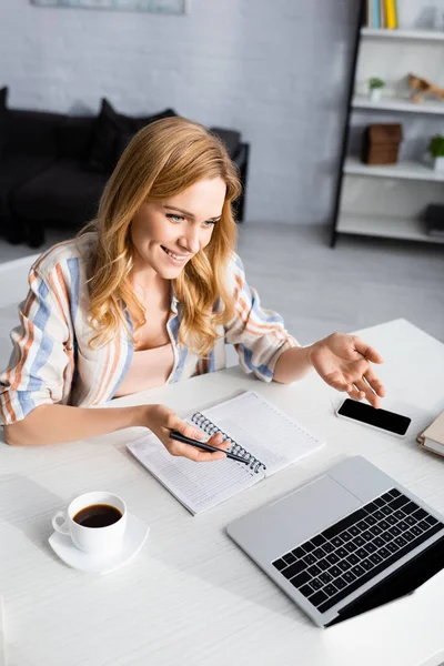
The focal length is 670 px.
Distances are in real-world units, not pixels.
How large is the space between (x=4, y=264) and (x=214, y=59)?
269cm

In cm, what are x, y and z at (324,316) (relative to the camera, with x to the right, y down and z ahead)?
(48, -8, 314)

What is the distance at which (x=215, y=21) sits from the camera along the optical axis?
143 inches

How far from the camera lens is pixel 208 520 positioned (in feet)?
3.53

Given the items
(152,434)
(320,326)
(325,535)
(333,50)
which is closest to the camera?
(325,535)

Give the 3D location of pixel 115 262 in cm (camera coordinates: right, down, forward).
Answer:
(-20, -13, 127)

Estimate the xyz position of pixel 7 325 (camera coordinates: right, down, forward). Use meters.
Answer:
(-0.94, -0.03, 2.94)

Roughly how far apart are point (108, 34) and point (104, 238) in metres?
2.94

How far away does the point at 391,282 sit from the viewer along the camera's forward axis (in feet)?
11.5

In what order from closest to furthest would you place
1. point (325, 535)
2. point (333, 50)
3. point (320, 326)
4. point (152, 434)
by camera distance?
point (325, 535), point (152, 434), point (320, 326), point (333, 50)

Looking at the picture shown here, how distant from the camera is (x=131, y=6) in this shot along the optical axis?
3648 mm

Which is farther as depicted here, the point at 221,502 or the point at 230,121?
the point at 230,121

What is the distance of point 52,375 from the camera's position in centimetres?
126

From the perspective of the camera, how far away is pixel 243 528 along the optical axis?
1.05 m

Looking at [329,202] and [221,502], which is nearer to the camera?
[221,502]

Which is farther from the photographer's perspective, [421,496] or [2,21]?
[2,21]

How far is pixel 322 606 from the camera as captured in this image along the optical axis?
0.94m

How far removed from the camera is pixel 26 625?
89 cm

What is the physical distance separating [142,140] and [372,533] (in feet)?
2.57

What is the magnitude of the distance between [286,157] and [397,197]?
2.31ft

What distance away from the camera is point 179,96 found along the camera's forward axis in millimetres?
3861

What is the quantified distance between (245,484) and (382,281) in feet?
8.37

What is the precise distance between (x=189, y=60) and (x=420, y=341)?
2730 mm
